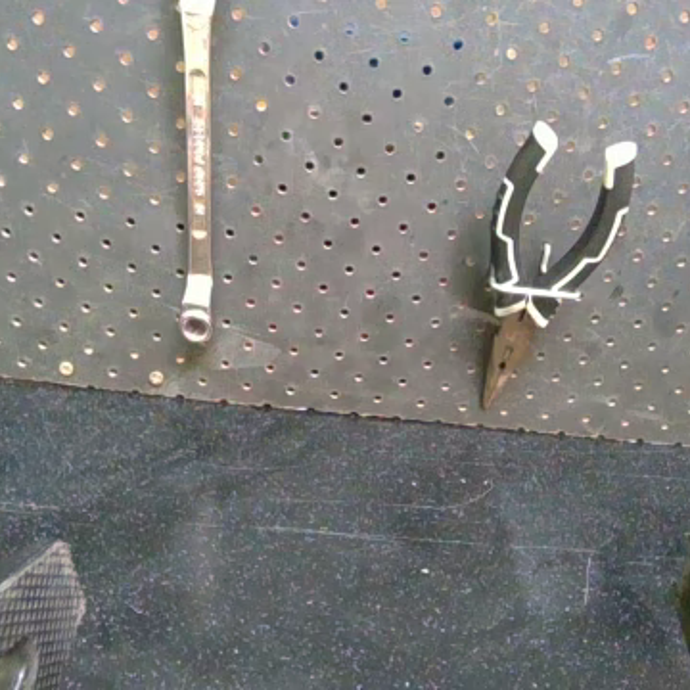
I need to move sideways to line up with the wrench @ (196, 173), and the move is ten centimetres left.
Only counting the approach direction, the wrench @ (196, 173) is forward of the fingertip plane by twenty-four centimetres.
